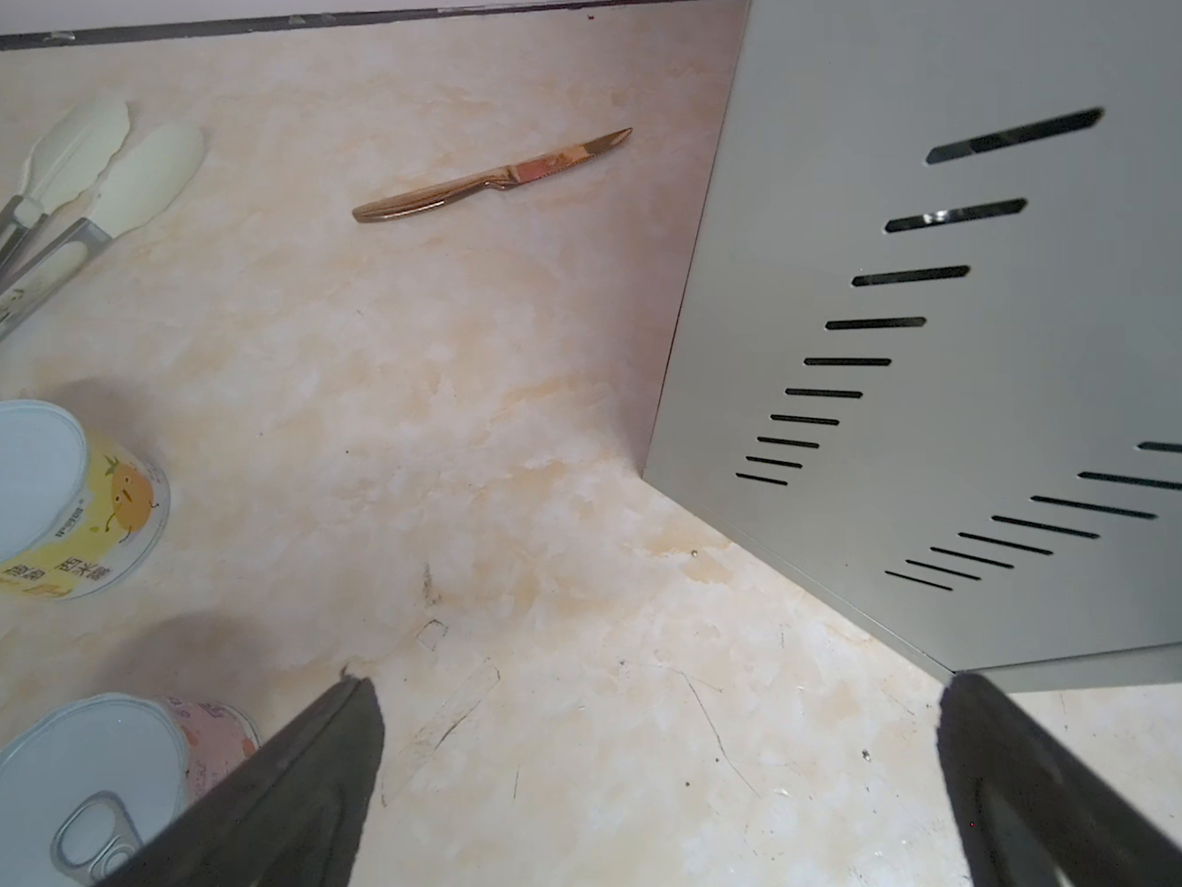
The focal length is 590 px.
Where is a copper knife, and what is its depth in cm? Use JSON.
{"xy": [511, 175], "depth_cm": 44.1}
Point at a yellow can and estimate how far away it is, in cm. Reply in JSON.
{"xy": [22, 506], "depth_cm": 25.6}
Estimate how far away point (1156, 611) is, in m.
0.18
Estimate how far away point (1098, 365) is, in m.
0.13
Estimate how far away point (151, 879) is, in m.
0.06
